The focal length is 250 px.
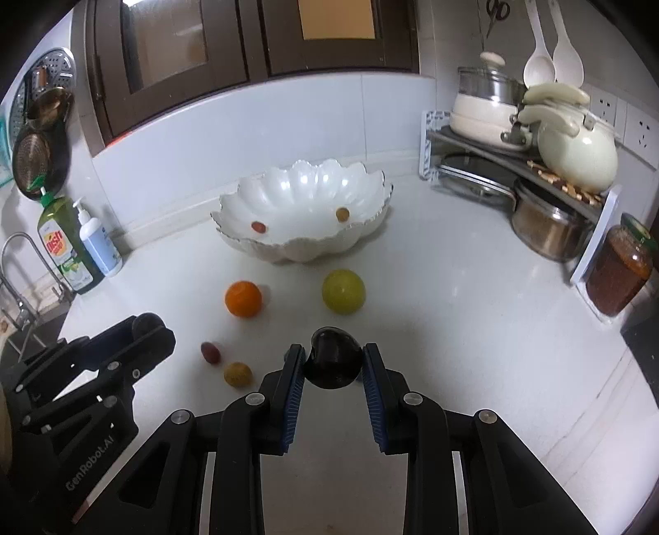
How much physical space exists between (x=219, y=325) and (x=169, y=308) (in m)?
0.104

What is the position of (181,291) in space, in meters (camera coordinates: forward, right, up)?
(0.341, -0.233, -0.014)

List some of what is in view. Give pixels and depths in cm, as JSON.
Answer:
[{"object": "white counter", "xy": [453, 312], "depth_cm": 27.1}]

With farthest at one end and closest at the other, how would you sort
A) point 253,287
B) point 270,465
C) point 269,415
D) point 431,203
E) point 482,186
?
point 431,203
point 482,186
point 253,287
point 270,465
point 269,415

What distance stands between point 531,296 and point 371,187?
1.002 feet

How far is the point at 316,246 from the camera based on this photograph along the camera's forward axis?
295 millimetres

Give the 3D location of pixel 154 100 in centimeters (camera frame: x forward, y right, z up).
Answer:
(33.1, -38.0, 38.7)

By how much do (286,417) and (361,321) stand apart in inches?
8.24

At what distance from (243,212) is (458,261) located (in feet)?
1.192

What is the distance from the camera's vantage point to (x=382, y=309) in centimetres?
28.7

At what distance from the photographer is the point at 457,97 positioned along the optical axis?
345mm

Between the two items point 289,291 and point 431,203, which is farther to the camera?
point 431,203

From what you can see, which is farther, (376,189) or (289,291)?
(376,189)

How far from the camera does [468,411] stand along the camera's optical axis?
0.189 meters

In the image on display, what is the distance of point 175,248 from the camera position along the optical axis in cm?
43.3

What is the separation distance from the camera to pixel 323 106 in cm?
41.5

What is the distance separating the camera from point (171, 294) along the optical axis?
0.337 meters

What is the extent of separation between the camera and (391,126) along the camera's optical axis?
0.476 metres
